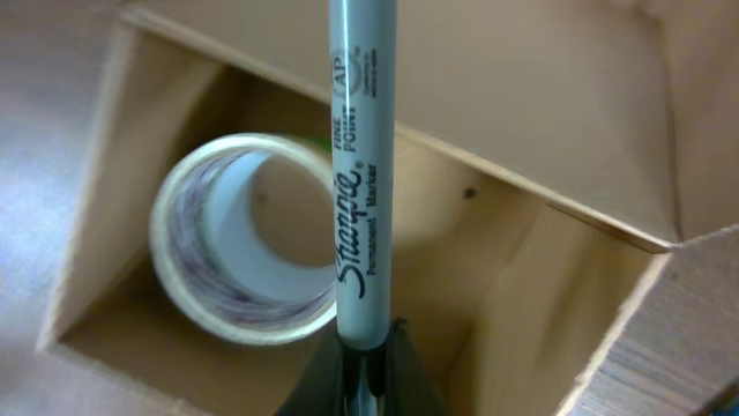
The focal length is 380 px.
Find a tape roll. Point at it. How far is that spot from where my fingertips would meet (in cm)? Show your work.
Where the fingertips would meet: at (365, 344), depth ≈ 9.5 cm
Tape roll: at (258, 298), depth ≈ 18.1 cm
Ahead = object depth − fingertip depth = 18.1 − 9.5 = 8.6 cm
Right of the fingertips ≈ -5.2 cm
Down from the fingertips ≈ 1.0 cm
Distance = √(ahead² + right² + down²) = √(8.6² + (-5.2)² + 1.0²) = 10.1 cm
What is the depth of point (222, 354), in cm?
19.0
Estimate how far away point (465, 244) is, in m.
0.23
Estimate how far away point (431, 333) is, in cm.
24.1
